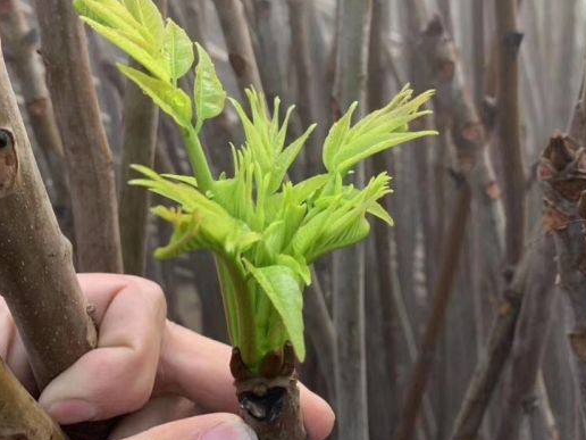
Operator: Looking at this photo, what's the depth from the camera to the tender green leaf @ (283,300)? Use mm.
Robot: Roughly 262 mm from the viewpoint.
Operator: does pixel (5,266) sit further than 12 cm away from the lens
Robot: Yes
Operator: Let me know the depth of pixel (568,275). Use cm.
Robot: About 37.0 cm from the camera.
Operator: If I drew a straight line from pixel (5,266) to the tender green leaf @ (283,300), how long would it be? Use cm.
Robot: Close to 7.7 cm.
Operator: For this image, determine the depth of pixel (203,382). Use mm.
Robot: Estimated at 388 mm.
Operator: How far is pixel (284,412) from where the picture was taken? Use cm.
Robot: Close to 30.3 cm.
